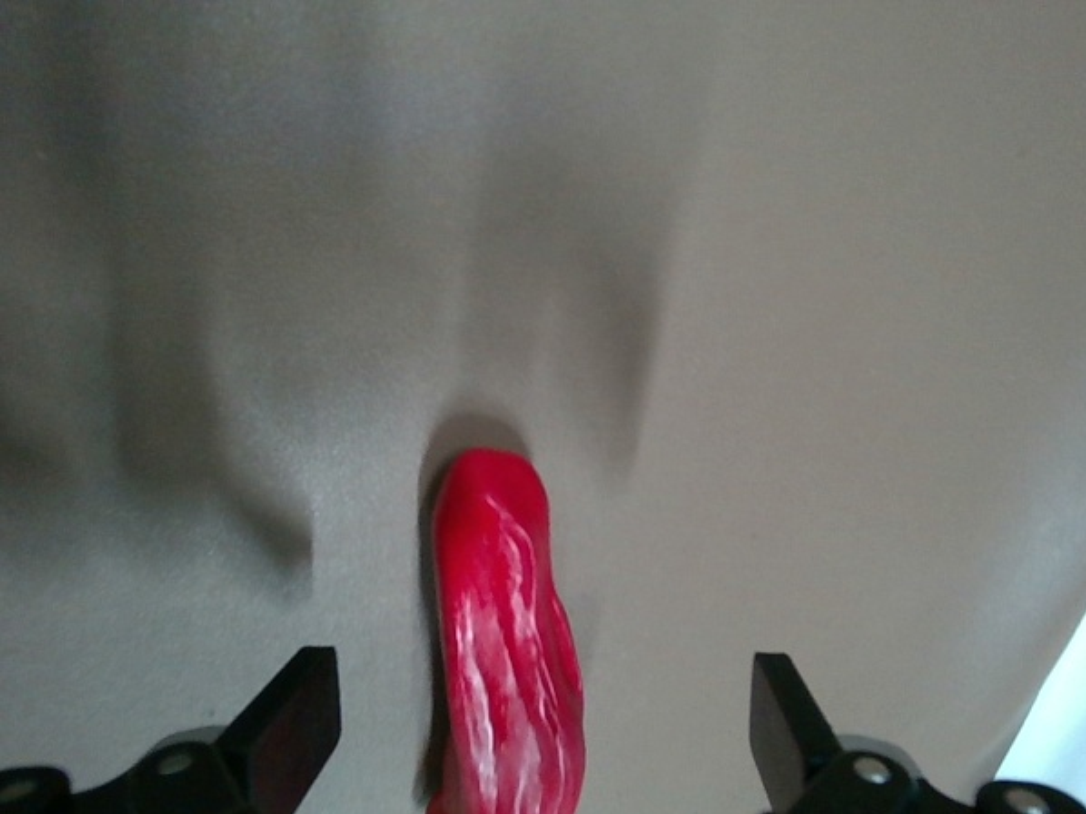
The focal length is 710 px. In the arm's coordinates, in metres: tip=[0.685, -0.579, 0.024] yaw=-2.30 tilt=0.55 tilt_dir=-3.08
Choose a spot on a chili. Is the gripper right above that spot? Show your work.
Chili: pixel (509, 675)
Going straight down, the gripper lands at: (542, 710)
Offset right in the image ≈ -0.006 m
Offset up in the image ≈ 0.012 m
Image right, in the arm's axes = (cos(yaw), sin(yaw)) = (cos(-2.30), sin(-2.30)) = (-0.666, -0.746)
Image up, in the arm's axes = (-sin(yaw), cos(yaw)) = (0.746, -0.666)
Move = offset right × image right + offset up × image up = -0.006 × (-0.666, -0.746) + 0.012 × (0.746, -0.666) = (0.013, -0.004) m
Goal = tip + move = (0.685, -0.579) + (0.013, -0.004) = (0.698, -0.583) m
Distance to move = √(0.013² + (-0.004)²) = 0.014 m
Lined up (within 0.02 m)? 0.014 < 0.02, so yes
